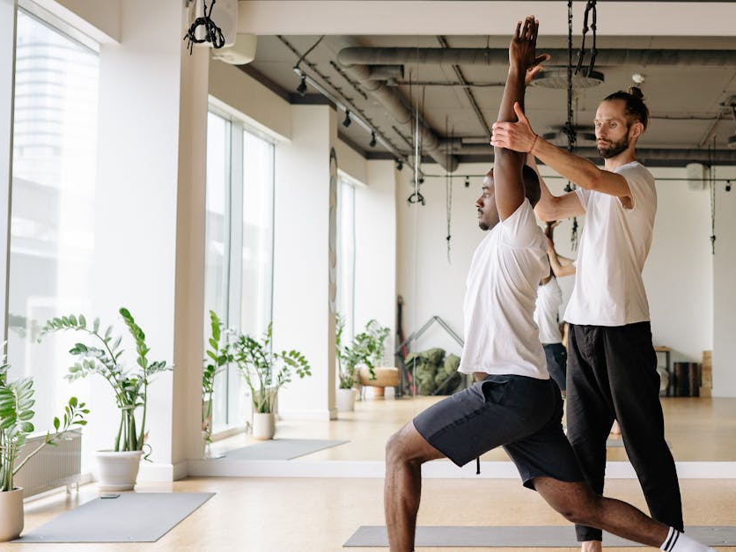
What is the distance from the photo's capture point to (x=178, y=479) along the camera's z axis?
6080 mm

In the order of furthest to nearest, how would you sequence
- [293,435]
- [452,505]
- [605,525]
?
[293,435] → [452,505] → [605,525]

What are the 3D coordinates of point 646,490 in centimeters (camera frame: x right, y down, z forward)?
(89, 69, 318)

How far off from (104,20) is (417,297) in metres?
6.78

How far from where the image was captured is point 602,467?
3250 mm

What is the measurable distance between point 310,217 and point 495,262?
7247 millimetres

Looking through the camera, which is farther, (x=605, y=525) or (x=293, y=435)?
(x=293, y=435)

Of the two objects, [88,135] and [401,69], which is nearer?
[88,135]

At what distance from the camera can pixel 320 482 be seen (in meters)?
6.03

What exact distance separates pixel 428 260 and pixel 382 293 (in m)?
0.70

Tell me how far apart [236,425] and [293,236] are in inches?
83.0

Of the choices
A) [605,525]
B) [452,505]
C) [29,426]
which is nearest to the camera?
[605,525]

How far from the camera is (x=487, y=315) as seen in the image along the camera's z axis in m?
2.82

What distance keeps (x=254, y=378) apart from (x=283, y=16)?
379cm

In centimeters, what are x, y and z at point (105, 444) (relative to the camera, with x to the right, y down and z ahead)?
(-158, 101, 605)

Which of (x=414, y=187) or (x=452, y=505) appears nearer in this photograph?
(x=452, y=505)

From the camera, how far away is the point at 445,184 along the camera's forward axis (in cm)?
1247

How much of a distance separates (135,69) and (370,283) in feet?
21.1

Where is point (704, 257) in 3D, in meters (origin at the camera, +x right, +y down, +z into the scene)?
(4.53, -0.25, 13.32)

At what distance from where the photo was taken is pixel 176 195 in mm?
6100

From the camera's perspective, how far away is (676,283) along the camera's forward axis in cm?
1330

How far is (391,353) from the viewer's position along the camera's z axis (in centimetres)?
1203

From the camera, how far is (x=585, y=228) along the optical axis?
334 cm
